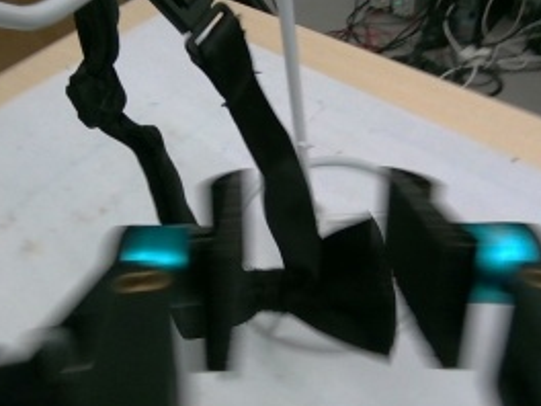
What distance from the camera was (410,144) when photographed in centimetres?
32.4

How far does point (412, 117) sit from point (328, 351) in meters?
0.193

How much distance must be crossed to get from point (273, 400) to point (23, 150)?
299mm

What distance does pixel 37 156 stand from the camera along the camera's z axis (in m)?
0.371

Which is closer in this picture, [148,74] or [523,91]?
[148,74]

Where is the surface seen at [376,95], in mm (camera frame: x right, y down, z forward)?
(92, -94, 386)

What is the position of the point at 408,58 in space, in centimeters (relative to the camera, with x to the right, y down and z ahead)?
(45.6, -47.6, 145.2)

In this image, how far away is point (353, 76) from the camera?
1.334ft

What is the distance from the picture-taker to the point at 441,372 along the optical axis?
22.6 centimetres

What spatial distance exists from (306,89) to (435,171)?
0.133 m

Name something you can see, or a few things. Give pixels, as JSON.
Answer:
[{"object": "bow tie", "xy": [318, 283]}]

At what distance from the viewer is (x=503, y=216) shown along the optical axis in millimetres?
276

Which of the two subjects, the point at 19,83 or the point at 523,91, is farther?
the point at 523,91

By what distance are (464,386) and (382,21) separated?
1.617m

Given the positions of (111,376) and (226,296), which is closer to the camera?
(111,376)

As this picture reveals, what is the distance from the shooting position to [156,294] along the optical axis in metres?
0.064

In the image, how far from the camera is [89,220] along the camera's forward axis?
32.1 cm

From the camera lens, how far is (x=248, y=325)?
25.6cm
